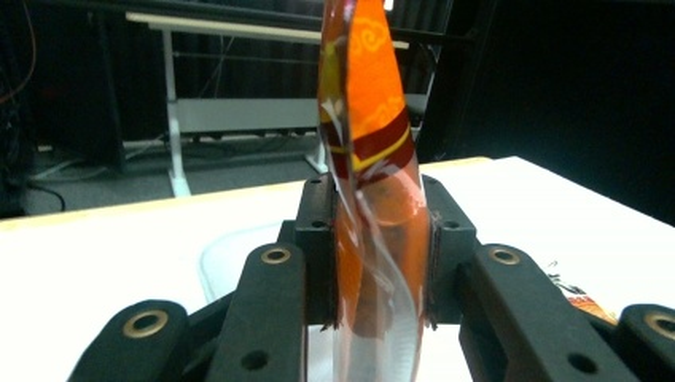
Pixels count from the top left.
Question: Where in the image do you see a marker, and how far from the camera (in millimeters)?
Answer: The camera can't see the marker from here.

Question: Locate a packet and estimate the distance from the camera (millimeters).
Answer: (370,198), 71 mm

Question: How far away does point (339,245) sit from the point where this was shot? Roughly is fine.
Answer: about 77 mm

